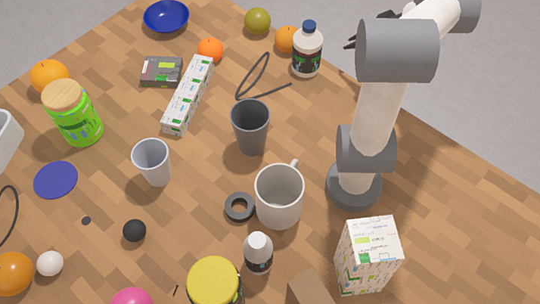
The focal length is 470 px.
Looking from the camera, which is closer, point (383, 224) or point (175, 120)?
point (383, 224)

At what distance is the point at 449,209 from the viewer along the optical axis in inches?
36.08

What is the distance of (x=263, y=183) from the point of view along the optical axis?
0.89 m

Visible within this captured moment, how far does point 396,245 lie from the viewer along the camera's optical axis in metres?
0.69

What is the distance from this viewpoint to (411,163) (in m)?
0.97

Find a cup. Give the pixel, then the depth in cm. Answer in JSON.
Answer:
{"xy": [250, 119], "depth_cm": 96.6}

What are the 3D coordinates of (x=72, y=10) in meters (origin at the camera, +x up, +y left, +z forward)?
(0.666, 0.928, 2.184)

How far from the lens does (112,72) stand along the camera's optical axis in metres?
1.10

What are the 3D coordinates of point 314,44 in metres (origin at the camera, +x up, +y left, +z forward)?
(0.233, -0.096, 1.008)

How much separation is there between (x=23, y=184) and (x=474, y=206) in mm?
903

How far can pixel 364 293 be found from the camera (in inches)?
32.66

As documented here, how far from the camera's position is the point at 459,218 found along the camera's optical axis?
0.91 metres

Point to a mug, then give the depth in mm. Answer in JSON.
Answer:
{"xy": [279, 193], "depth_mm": 932}

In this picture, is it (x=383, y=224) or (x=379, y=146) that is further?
(x=379, y=146)

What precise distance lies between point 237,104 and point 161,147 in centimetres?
16.8

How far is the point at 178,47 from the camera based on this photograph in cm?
114.2

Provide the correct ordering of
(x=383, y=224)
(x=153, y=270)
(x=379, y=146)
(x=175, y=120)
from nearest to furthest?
(x=383, y=224) < (x=379, y=146) < (x=153, y=270) < (x=175, y=120)

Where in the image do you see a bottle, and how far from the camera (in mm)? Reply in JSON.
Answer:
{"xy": [258, 253], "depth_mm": 778}

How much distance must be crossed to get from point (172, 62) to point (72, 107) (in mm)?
275

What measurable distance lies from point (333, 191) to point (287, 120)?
211 millimetres
